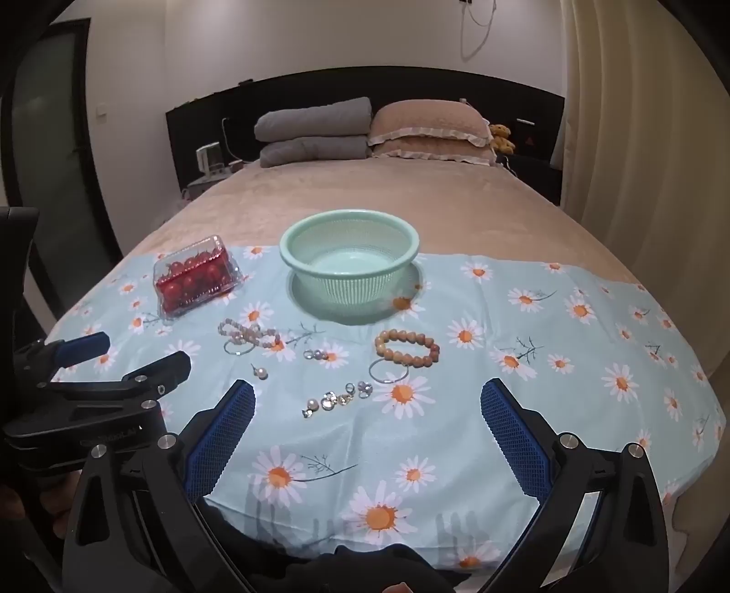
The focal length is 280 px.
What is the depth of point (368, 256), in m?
0.507
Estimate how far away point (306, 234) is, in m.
0.463
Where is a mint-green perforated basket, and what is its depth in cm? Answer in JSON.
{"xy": [346, 256], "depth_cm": 50.9}
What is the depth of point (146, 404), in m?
0.085
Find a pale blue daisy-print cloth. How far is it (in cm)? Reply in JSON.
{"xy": [406, 464], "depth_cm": 23.2}
